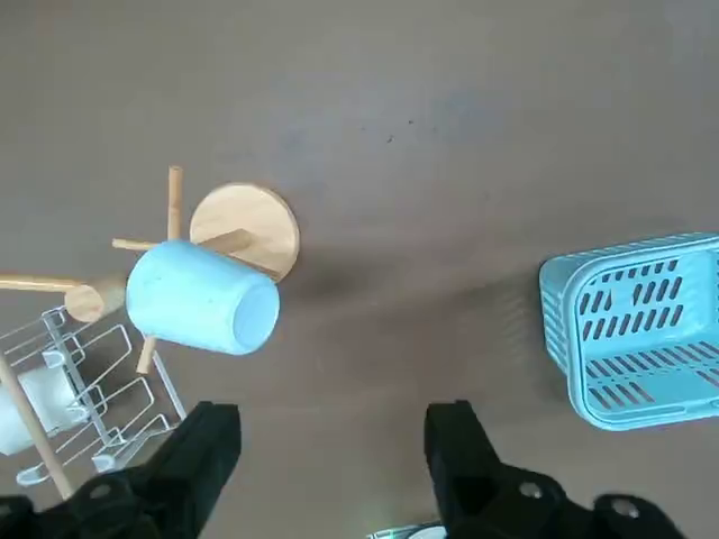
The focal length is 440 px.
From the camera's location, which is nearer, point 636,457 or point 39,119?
point 39,119

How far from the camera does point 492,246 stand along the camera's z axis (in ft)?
1.97

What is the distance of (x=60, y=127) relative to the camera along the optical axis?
582mm

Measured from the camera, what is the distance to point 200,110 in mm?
573

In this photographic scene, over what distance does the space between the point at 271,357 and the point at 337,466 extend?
206 mm

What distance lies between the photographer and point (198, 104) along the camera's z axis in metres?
0.57

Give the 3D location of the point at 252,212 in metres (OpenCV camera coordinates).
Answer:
(-0.150, -0.083, 0.588)

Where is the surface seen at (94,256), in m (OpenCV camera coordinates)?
(-0.384, -0.025, 0.619)

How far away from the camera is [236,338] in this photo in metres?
0.29

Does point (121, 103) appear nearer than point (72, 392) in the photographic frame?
No

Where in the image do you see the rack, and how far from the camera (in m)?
(246, 229), 0.593 m

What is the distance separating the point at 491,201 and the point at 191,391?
20.52 inches

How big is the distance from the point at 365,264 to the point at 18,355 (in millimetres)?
544

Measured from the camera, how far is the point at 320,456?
678 mm

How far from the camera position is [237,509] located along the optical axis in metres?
0.70

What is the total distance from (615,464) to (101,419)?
801 millimetres

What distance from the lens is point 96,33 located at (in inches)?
21.89

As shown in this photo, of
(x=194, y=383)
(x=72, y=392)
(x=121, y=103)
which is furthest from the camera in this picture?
(x=194, y=383)

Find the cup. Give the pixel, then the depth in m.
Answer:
(203, 298), 0.285 m
